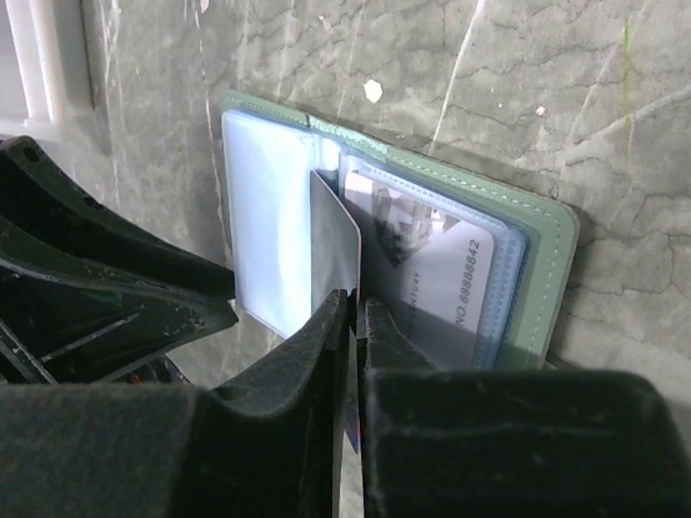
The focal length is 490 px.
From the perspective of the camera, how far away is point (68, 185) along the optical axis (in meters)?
0.235

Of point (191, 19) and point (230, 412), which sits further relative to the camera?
point (191, 19)

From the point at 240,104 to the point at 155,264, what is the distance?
0.298ft

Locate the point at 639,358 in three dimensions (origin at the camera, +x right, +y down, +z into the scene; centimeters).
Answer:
(6.4, 2.2, 10.3)

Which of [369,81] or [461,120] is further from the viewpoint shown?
[369,81]

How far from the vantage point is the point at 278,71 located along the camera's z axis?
181 mm

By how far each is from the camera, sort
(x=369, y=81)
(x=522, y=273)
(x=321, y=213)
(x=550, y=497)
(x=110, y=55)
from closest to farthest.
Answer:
(x=550, y=497), (x=522, y=273), (x=369, y=81), (x=321, y=213), (x=110, y=55)

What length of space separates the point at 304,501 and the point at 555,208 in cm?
7.9

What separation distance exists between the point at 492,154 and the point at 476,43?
27mm

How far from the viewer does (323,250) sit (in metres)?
0.172

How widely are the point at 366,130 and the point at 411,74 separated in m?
0.025

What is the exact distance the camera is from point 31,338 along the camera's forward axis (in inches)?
8.42

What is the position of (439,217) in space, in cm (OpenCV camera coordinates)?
(2.4, -1.1, 12.6)

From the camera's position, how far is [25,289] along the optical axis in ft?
0.685

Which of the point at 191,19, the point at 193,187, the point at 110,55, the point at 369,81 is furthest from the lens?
the point at 110,55

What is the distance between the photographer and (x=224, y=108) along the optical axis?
0.221m

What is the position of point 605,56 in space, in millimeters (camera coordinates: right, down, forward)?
(51, -40, 91)

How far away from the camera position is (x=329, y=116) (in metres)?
0.164

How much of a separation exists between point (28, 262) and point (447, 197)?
0.165 meters

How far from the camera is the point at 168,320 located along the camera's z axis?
0.227 metres

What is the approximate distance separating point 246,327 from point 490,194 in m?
0.182

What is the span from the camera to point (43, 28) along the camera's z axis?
0.319 meters
